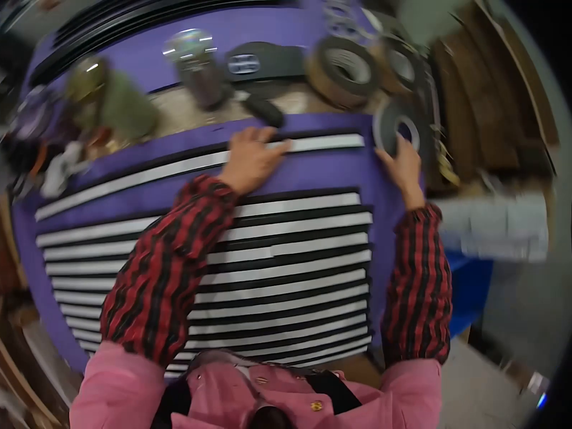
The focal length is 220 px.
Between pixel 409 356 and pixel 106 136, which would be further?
pixel 106 136

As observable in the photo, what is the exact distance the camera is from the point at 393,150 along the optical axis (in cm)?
39.1

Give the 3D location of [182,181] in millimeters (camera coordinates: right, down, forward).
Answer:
(-187, -62, 366)

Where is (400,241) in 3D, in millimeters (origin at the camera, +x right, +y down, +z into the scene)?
(195, 42, 334)

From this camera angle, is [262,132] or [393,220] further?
[393,220]

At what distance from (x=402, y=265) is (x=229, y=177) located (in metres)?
0.311

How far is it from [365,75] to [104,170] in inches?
21.58

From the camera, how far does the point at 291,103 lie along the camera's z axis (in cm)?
39.2

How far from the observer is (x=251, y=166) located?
1.098ft

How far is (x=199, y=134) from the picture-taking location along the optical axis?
364mm

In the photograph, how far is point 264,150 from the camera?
34.7 cm

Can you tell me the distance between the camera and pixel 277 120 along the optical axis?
0.382 metres

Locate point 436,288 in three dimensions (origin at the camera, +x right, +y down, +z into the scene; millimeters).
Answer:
(225, 100, 254)

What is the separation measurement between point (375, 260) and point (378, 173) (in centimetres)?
18.4

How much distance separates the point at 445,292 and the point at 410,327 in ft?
0.288

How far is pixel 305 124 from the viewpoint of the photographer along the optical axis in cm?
38.8

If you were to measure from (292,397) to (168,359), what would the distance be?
0.430ft

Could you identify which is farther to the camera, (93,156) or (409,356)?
(93,156)

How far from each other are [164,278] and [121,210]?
24.4 centimetres

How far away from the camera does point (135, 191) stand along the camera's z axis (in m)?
0.344

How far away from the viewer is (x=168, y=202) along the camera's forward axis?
36.5 cm
